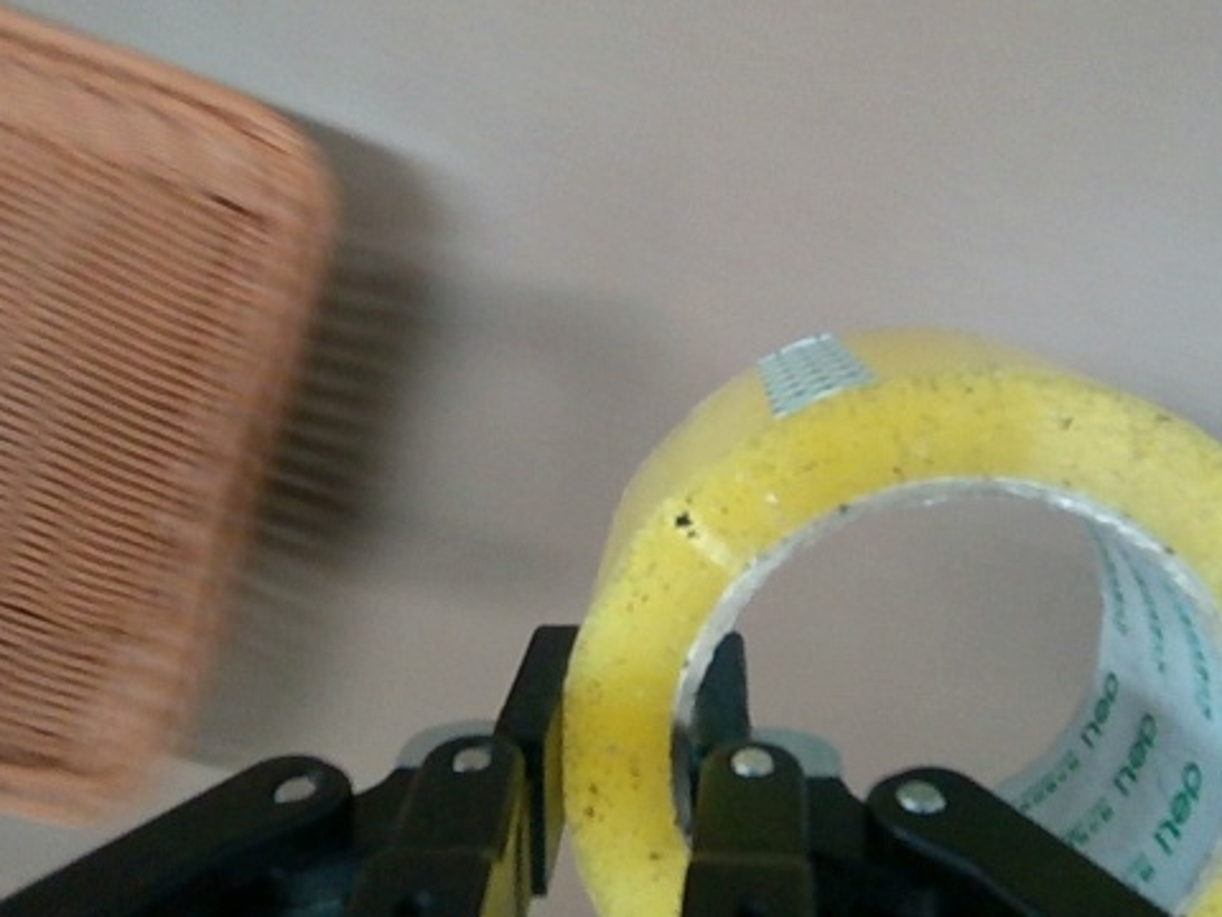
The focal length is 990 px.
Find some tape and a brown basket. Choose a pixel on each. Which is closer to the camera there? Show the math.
Tape: pixel (945, 424), depth ~ 12.8 cm
Brown basket: pixel (54, 368), depth ~ 36.7 cm
Compare the depths: 12.8 < 36.7
Closer to the camera: tape
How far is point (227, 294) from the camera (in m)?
0.364
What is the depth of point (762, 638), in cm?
37.7
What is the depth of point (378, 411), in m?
0.370
